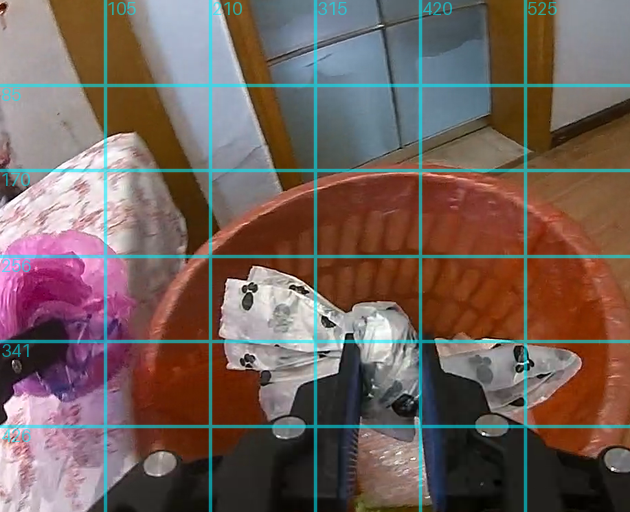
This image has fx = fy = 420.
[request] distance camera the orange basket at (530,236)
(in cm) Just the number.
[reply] 24.4
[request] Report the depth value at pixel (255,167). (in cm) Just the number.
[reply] 108.8
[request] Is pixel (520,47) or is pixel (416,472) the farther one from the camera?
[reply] pixel (520,47)
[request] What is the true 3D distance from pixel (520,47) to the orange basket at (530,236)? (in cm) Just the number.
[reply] 136.8
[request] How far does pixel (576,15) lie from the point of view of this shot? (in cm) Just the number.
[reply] 112.1
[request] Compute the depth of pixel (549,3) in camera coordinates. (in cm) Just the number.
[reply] 104.2
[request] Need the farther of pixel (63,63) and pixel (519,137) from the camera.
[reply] pixel (519,137)
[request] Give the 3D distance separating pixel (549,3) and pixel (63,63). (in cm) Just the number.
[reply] 141.3
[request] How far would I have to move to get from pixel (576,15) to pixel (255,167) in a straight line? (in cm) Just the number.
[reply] 124.4
